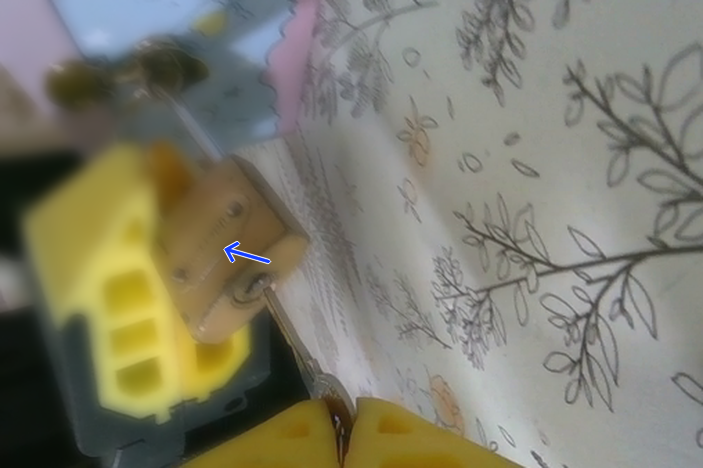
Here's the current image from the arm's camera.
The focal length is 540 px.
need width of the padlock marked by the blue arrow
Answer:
3.1 centimetres
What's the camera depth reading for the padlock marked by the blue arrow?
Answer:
11.0 centimetres
